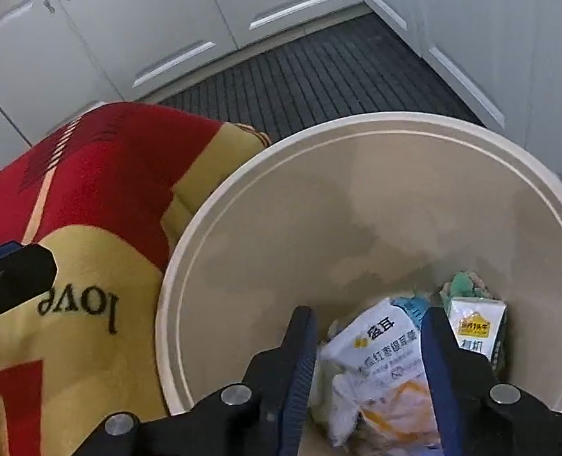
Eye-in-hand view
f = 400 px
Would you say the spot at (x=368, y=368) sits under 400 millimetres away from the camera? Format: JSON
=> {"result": true}
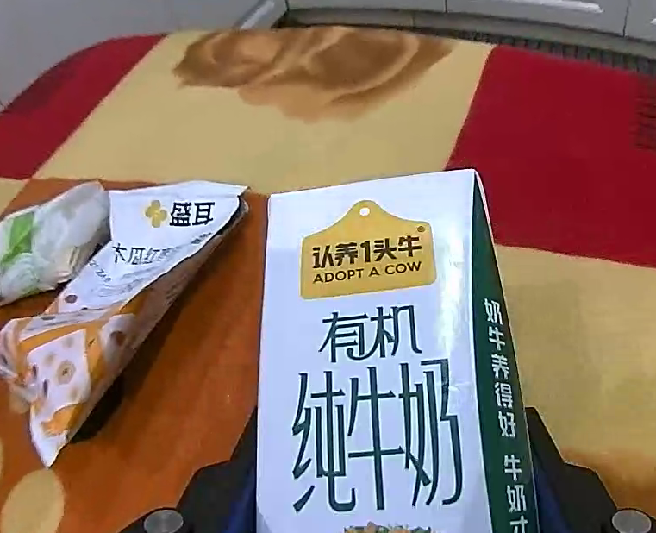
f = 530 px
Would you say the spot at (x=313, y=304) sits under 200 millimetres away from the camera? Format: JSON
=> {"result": true}
